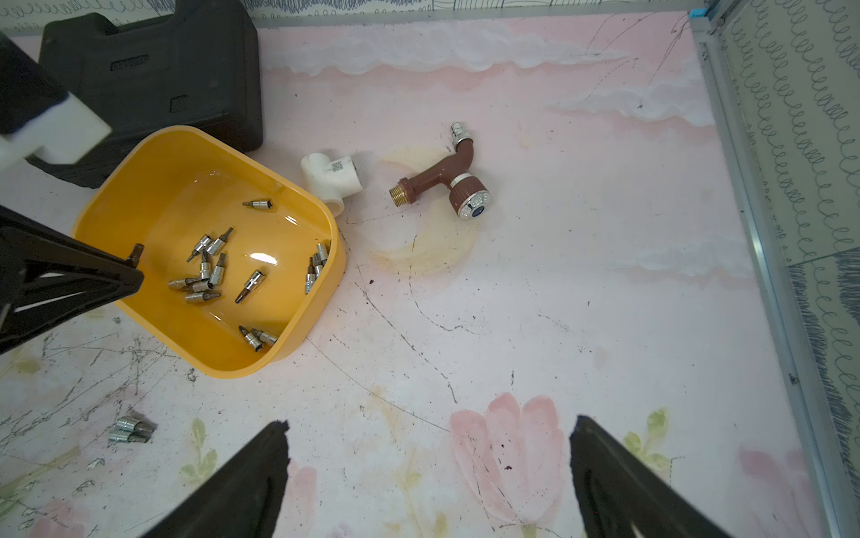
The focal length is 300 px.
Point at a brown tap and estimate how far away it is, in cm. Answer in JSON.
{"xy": [449, 172], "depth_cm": 32.3}
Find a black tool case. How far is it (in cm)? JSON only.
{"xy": [171, 70], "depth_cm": 32.8}
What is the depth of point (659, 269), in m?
0.308
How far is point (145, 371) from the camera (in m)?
0.311
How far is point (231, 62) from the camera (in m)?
0.332
